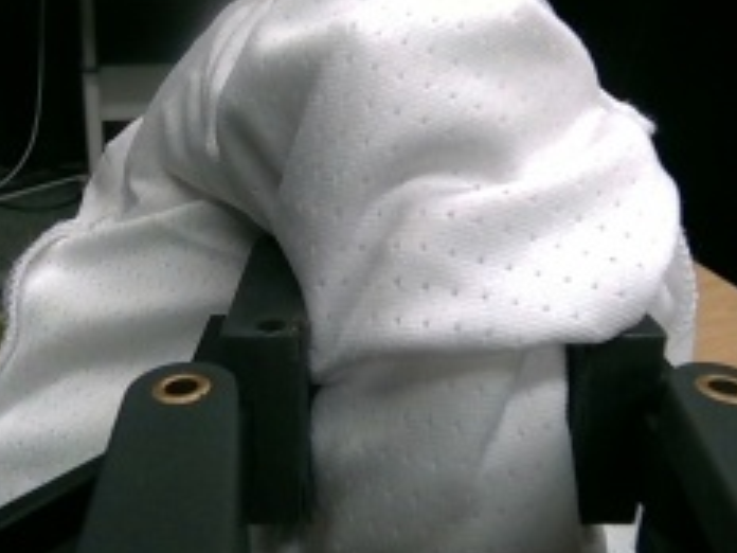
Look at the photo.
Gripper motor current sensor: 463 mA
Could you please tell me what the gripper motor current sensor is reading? 463 mA
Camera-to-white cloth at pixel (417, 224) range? Somewhere near 3.1 inches.
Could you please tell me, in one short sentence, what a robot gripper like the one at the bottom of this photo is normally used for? It is normally used for grasping, holding and moving objects.
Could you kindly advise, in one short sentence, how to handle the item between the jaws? Please grip it firmly enough that it doesn't slip, and move it slowly so it doesn't snag.
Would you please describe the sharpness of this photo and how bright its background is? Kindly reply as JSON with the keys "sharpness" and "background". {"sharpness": "slightly soft", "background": "mostly dark"}
